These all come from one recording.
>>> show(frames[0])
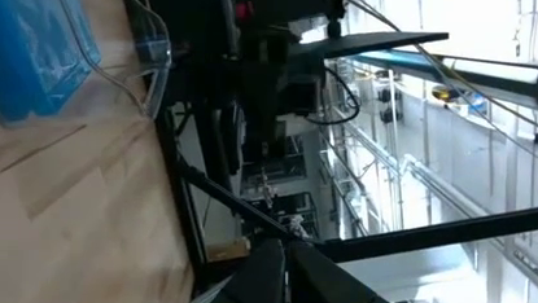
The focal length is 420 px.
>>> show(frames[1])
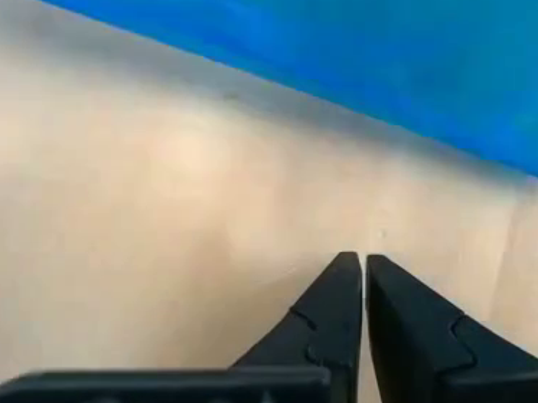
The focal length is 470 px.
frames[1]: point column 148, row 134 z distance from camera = 11 centimeters
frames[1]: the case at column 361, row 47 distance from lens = 11 centimeters
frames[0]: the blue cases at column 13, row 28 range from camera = 24 centimeters
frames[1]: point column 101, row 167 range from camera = 11 centimeters
